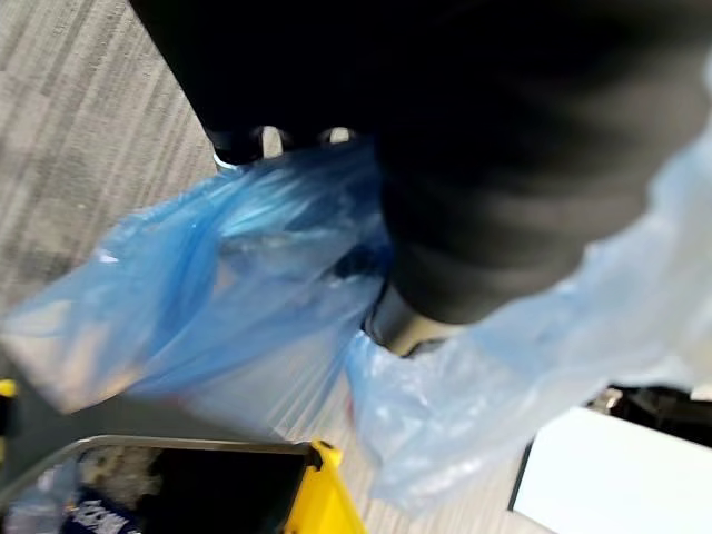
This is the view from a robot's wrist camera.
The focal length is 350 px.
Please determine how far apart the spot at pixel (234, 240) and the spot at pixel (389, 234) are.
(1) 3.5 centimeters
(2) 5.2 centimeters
2
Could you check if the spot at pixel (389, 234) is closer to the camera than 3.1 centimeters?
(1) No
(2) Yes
1
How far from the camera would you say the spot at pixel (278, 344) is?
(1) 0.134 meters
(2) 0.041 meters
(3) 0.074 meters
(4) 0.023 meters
1
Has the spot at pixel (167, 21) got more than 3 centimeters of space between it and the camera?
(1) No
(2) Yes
2
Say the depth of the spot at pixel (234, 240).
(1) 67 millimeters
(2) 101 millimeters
2
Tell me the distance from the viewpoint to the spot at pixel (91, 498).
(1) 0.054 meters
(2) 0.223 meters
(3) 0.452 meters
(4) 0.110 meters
3
